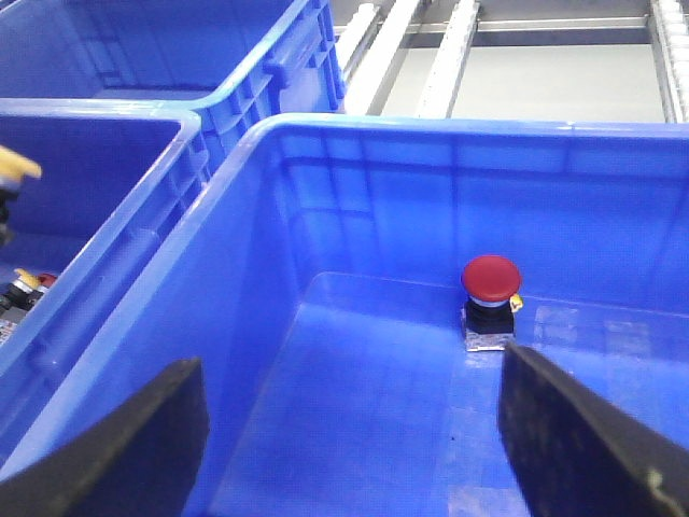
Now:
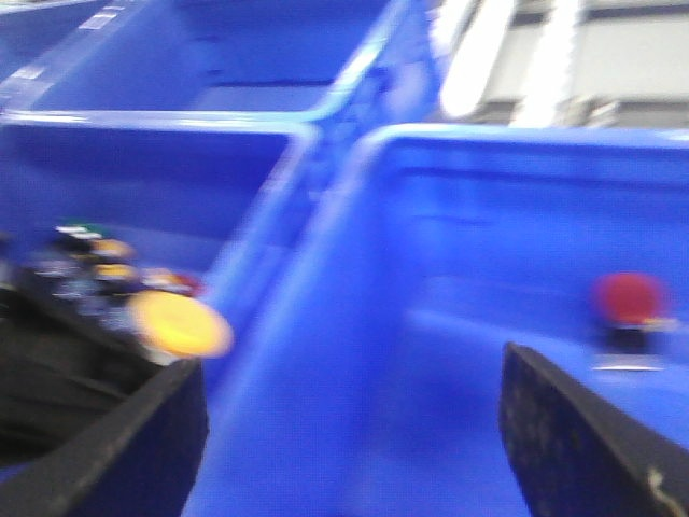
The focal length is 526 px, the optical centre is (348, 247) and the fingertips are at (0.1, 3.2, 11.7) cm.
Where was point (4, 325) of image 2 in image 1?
out of view
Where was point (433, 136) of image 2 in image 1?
[319, 124]
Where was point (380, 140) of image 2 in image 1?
[266, 127]
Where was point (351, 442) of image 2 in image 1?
[224, 439]
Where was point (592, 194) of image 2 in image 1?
[466, 182]
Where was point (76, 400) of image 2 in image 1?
out of view
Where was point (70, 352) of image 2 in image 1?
out of view
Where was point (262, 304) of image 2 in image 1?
[125, 293]
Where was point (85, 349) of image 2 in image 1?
out of view
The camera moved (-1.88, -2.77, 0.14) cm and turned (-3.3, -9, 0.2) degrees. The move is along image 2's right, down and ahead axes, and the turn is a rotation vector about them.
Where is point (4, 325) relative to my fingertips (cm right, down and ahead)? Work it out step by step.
Match in image 1: out of view, so can't triangulate
Estimated depth ~ 22.7 cm
Right of the camera ~ -14.7 cm
Down from the camera ~ 3.3 cm
From the fingertips = (right, down, depth) - fingertips = (-14.7, 3.3, 22.7) - (0.1, 3.2, 11.7) = (-14.8, 0.1, 11.0) cm
Between the fingers? no
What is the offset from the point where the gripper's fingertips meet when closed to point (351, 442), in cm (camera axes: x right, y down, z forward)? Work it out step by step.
Match in image 1: (224, 439)
Lens distortion: small
Corrected for the turn = (224, 439) rotated by (3.3, 9, -0.2) degrees = (311, 401)
Parallax in y = 401 - 442 = -41 px
Pixels from centre = 401 - 247 = 154 px
Depth = (focal length * move down - pixels from centre * move ahead) / parallax = (526 * (-2.77) - 154 * 0.14) / (-41) = (-1457.02 - 21.56) / (-41) = -1478.58 / (-41) = 36.1 cm
Right of the camera = (x - centre x) * depth / focal length = (351 - 348) * 36.1 / 526 = 0.2 cm
Down from the camera = (y - centre y) * depth / focal length = (442 - 247) * 36.1 / 526 = 13.4 cm
From the fingertips = (right, down, depth) - fingertips = (0.2, 13.4, 36.1) - (0.1, 3.2, 11.7) = (0.1, 10.2, 24.4) cm
Between the fingers? no
